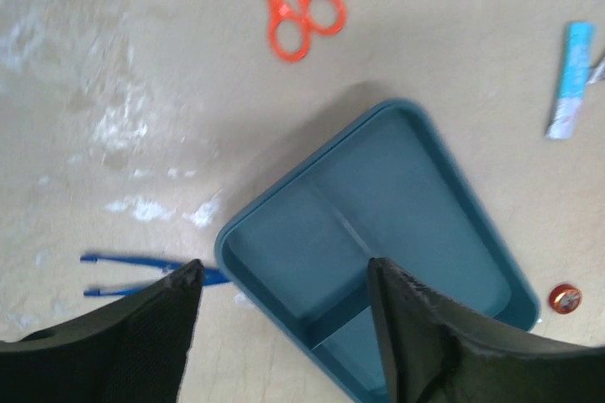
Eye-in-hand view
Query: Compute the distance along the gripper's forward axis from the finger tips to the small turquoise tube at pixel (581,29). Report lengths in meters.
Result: 0.164m
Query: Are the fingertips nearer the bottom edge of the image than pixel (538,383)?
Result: no
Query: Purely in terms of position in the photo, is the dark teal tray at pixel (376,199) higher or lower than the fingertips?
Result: higher
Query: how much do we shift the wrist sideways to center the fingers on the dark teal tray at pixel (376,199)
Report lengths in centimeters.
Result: 5.3cm to the right
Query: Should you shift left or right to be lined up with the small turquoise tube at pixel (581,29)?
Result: right
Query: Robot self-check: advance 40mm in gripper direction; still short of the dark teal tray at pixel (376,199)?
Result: yes
